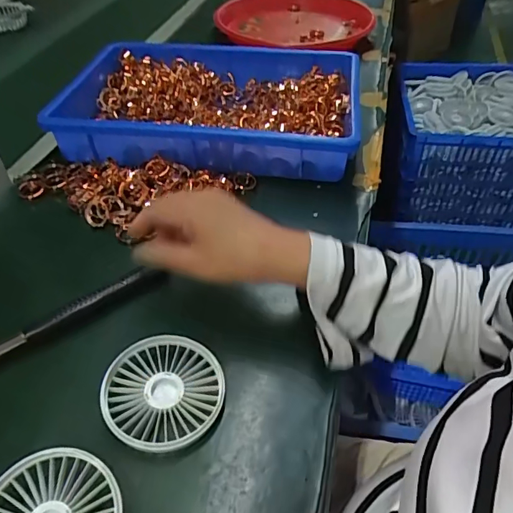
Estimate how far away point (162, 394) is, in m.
0.342
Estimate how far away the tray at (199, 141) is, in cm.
58.8
